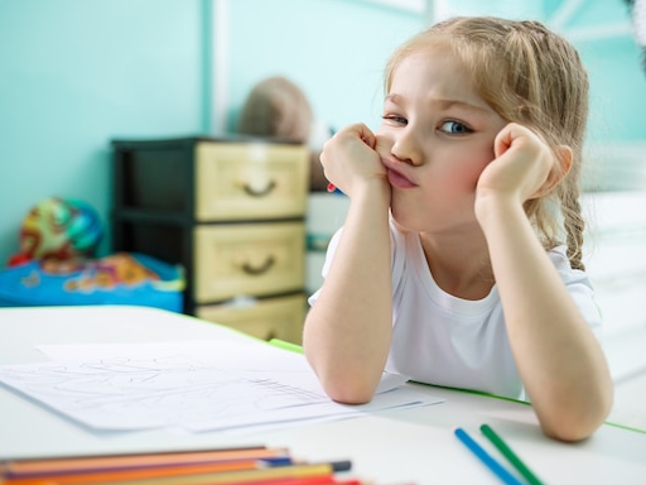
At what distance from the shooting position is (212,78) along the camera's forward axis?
2.44 metres

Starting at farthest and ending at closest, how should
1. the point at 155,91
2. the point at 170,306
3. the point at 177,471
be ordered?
the point at 155,91 > the point at 170,306 > the point at 177,471

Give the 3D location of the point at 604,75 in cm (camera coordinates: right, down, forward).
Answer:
(126, -75, 343)

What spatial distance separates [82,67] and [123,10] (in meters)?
0.22

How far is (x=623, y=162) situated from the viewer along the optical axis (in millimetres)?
2979

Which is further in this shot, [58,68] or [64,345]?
[58,68]

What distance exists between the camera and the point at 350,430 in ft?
1.69

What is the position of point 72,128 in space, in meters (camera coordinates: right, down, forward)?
(-0.70, -0.32, 2.17)

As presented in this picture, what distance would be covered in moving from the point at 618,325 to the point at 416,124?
1.94m

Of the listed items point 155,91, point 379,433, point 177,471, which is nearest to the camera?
point 177,471

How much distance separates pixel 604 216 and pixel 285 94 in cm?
105

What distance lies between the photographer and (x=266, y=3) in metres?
2.60

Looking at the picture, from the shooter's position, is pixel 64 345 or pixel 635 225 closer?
pixel 64 345

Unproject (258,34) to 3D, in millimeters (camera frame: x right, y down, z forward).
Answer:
(-217, -695, 2582)

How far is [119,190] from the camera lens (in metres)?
2.27

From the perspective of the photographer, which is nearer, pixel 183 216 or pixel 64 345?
pixel 64 345

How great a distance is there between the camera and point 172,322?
2.97ft

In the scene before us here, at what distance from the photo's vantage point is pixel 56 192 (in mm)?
2155

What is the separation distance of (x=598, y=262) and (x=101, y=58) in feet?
5.09

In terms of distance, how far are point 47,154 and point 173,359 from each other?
5.25 feet

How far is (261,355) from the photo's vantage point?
2.45 feet

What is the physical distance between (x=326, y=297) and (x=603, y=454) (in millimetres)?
269

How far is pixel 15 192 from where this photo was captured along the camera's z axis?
2076 mm
